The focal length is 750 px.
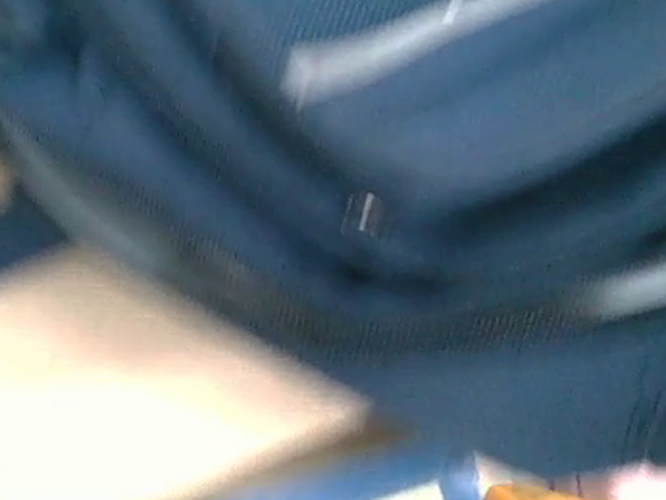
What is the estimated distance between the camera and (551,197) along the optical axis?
0.21 metres

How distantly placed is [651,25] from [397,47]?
0.08 m

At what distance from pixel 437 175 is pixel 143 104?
0.267ft

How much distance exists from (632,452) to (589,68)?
106 mm

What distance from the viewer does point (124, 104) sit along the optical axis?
200 mm

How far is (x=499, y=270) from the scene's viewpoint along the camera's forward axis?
0.20 metres

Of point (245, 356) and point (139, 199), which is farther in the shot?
point (245, 356)

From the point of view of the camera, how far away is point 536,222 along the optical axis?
20.9 cm

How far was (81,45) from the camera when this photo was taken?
0.20 m

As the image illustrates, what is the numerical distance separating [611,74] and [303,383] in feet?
0.42

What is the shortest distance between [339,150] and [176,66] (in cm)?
5.1

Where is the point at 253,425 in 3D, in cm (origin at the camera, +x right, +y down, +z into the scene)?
(-2.5, 5.5, 23.4)

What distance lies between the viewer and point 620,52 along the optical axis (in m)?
0.23

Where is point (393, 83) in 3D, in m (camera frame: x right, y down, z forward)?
(0.015, -0.044, 0.200)

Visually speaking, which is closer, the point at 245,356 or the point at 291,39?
the point at 291,39

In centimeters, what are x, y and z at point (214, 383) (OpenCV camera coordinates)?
(-3.7, 4.2, 23.4)

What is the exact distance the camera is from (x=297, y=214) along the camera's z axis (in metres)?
0.20

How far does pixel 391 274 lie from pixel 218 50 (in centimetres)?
7.6

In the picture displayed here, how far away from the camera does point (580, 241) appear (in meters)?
0.21

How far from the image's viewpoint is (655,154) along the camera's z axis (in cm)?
22.1
